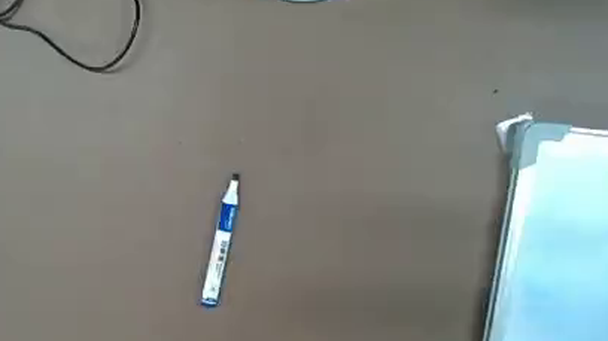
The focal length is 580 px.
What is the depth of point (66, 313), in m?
0.601
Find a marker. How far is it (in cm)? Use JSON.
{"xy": [228, 204], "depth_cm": 57.2}
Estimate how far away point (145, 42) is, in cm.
56.5
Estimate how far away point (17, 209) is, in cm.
59.1
